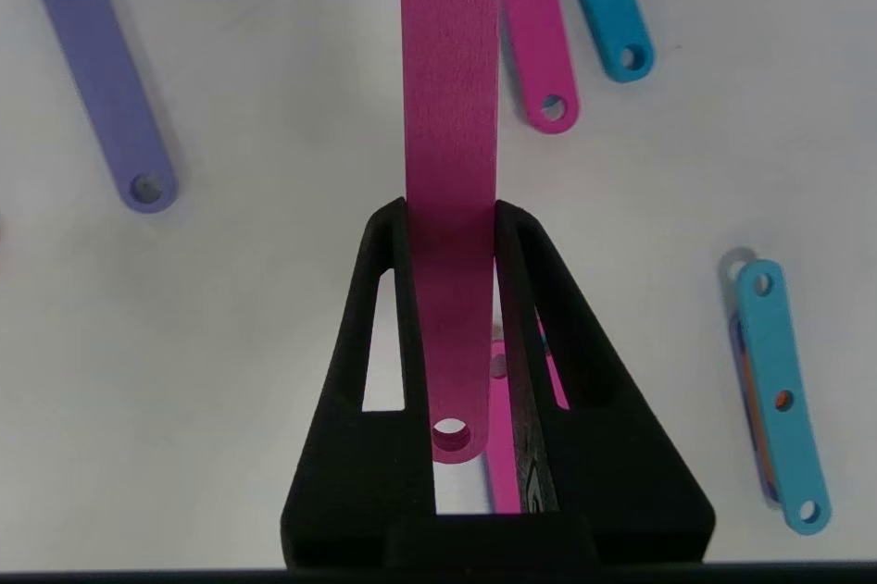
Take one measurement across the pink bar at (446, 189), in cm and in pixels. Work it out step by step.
Physical span ≈ 1.7 cm
Opposite edges: (407, 189), (494, 189)
Span in pixels = 494 − 407 = 87 px
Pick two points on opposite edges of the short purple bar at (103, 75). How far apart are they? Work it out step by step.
Physical span ≈ 1.9 cm
Opposite edges: (77, 86), (134, 64)
Span in pixels = √((134 − 77)² + (86 − 64)²) = 61 px
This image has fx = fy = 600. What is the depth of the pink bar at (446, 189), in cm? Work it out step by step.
Distance from the camera = focal length × physical span ÷ span in pixels = 600 × 1.7 ÷ 87 = 11.7 cm
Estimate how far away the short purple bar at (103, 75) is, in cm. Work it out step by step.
Distance from the camera = focal length × physical span ÷ span in pixels = 600 × 1.9 ÷ 61 = 18.7 cm
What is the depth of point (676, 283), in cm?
24.0
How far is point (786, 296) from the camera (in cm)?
24.0
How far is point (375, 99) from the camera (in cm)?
21.2
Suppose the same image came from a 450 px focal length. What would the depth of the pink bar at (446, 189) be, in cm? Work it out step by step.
Distance from the camera = focal length × physical span ÷ span in pixels = 450 × 1.7 ÷ 87 = 8.8 cm
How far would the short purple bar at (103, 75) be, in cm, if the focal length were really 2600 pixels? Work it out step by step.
Distance from the camera = focal length × physical span ÷ span in pixels = 2600 × 1.9 ÷ 61 = 81.0 cm
